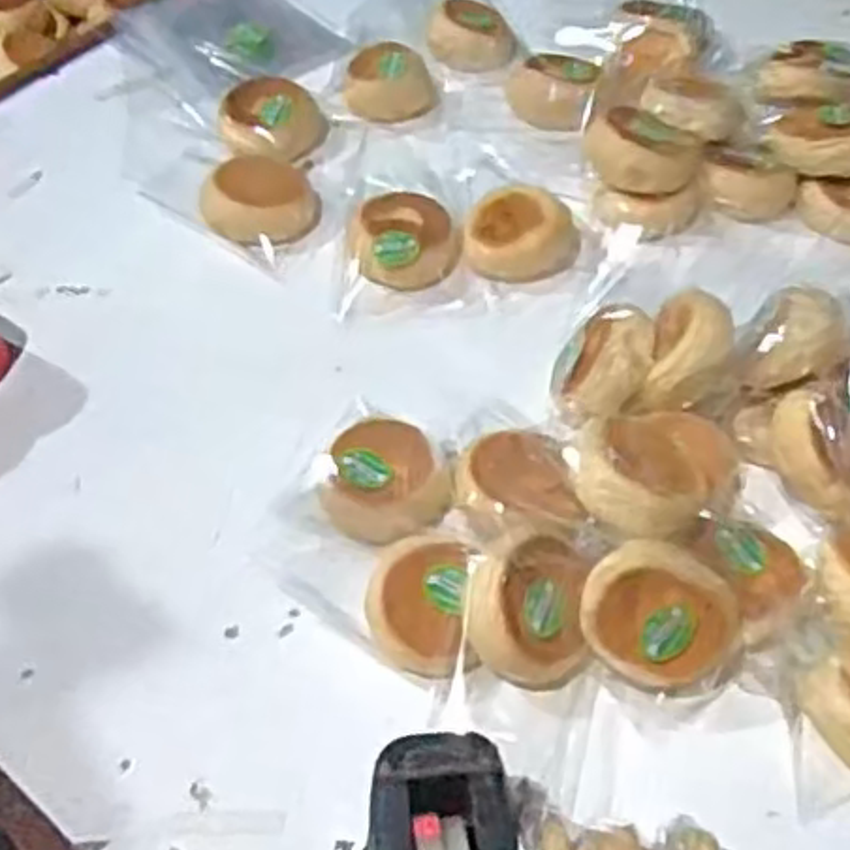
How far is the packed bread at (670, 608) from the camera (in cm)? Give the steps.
Endpoints: (579, 619), (742, 620)
Physical size ≈ 10.1 cm
Size in the image = √((742 - 579)² + (620 - 619)²) = 163 px
Focal length ≈ 1070 px
Distance = focal length × physical size / size in the image = 1070 × 10.1 / 163 = 66.3 cm
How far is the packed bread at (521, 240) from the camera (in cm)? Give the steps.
Endpoints: (463, 236), (579, 236)
Physical size ≈ 9.9 cm
Size in the image = 579 - 463 = 116 px
Distance = focal length × physical size / size in the image = 1070 × 9.9 / 116 = 91.3 cm
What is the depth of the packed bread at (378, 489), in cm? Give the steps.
Endpoints: (321, 487), (452, 487)
Physical size ≈ 9.3 cm
Size in the image = 452 - 321 = 131 px
Distance = focal length × physical size / size in the image = 1070 × 9.3 / 131 = 76.0 cm
